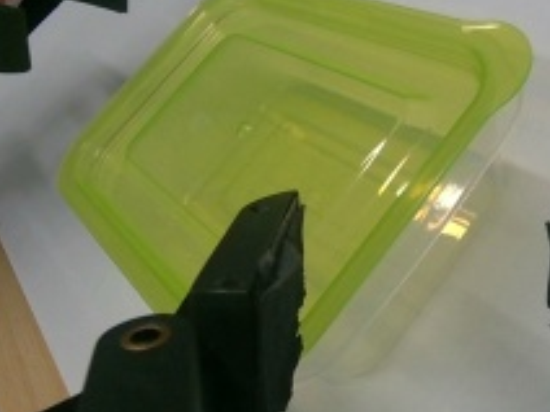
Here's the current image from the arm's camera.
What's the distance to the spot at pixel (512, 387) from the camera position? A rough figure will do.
139 mm
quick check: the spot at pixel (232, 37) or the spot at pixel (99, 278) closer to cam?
The spot at pixel (232, 37)
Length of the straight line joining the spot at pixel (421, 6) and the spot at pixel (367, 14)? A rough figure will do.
70 mm
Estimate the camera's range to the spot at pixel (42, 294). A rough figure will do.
288 mm
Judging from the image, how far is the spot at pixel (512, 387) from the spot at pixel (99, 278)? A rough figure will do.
190 mm
